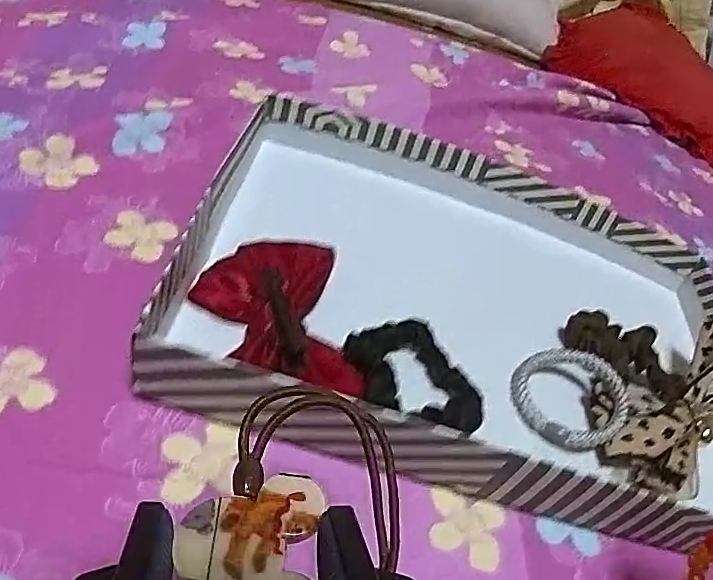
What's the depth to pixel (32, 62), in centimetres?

I'd say 43 centimetres.

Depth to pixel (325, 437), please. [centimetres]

Its depth is about 23 centimetres.

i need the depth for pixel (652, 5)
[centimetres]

The camera is 98 centimetres from pixel (652, 5).

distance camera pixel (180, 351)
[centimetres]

21 centimetres or so.

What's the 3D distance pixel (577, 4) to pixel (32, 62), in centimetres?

It comes to 96 centimetres.

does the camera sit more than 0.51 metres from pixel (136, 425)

No

